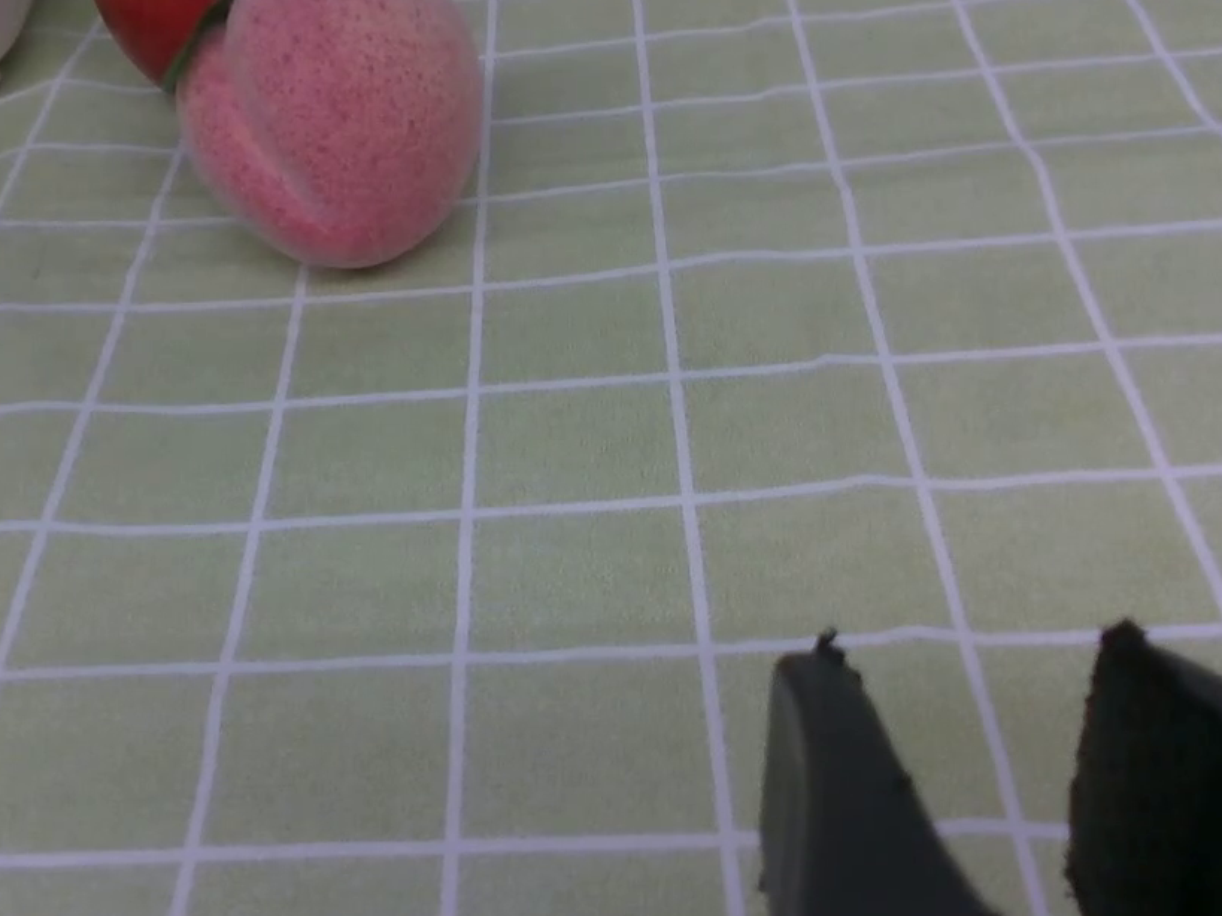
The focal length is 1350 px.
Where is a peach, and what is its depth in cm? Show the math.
Pixel: (333, 76)
Edge pixels: (226, 19), (459, 193)
Size in the image = sqrt((459 - 226)^2 + (193 - 19)^2) = 291 px
True size ≈ 7.1 cm
Distance = focal length * true size / size in the image = 1350 * 7.1 / 291 = 32.9 cm
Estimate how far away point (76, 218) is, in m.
0.401
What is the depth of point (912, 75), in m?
0.393
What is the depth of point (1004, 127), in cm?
36.8
